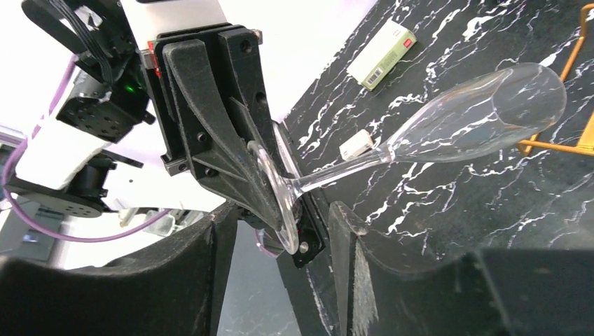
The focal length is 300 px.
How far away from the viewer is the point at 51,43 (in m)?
0.538

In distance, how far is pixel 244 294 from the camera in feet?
2.041

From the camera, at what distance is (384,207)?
0.449 m

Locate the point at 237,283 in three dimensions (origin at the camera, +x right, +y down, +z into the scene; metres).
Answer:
(-0.131, 0.244, 0.654)

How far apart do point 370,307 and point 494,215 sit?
336 mm

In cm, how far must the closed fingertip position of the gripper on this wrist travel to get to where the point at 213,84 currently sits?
8.5

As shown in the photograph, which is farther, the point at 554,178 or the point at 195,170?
the point at 554,178

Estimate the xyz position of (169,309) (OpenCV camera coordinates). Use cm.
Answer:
(-3.0, 3.2, 7.0)

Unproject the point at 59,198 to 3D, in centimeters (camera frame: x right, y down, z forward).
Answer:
(-32.7, 3.8, 41.3)

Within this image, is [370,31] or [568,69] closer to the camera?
[568,69]

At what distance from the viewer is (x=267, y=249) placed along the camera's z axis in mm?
613

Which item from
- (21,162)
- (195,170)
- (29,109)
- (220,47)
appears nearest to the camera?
(220,47)

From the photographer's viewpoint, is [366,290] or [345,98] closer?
[366,290]

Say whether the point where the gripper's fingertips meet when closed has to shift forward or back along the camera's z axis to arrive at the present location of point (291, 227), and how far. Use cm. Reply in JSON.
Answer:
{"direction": "forward", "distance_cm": 3.5}

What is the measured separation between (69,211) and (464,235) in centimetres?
54.4

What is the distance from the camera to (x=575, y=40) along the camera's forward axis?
0.340 metres

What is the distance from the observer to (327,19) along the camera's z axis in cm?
65.9

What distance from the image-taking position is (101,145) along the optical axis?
325 millimetres

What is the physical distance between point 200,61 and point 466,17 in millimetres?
457

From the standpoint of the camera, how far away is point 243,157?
18.5 centimetres

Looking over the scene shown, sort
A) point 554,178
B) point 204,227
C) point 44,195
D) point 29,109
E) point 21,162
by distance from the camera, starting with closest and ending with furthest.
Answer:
point 204,227 → point 554,178 → point 21,162 → point 44,195 → point 29,109

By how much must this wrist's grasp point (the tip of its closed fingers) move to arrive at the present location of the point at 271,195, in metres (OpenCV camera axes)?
(-0.008, -0.003, 0.035)

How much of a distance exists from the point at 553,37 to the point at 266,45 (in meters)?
0.491

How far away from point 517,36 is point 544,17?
1.21 inches

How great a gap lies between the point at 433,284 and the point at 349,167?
148mm

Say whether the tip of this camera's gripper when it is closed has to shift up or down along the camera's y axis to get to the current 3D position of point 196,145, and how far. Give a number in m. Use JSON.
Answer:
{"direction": "up", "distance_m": 0.035}

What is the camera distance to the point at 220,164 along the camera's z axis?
0.664ft
